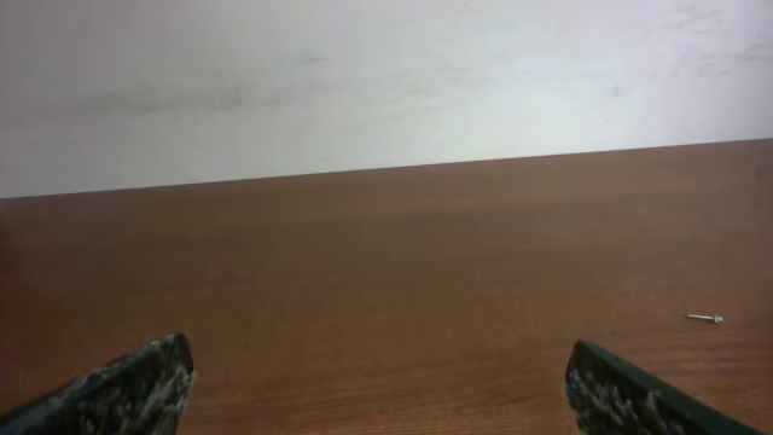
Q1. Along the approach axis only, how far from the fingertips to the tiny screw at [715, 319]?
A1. 17.9 centimeters

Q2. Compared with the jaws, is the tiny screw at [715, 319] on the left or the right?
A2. right

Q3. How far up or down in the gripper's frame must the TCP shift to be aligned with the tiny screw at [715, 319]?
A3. down 14.2 centimeters

